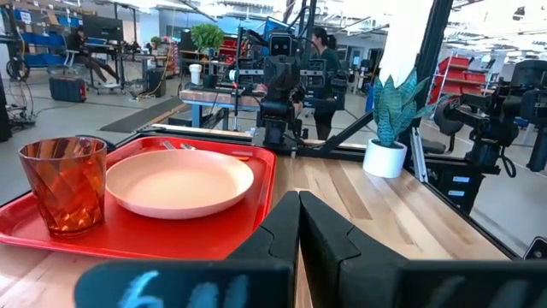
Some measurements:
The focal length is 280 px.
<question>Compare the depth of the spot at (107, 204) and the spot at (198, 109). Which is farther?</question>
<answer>the spot at (198, 109)</answer>
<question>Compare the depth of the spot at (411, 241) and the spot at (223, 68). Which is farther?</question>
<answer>the spot at (223, 68)</answer>
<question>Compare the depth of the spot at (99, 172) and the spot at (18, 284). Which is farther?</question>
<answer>the spot at (99, 172)</answer>
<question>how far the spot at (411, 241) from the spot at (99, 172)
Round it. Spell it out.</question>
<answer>forty-six centimetres</answer>
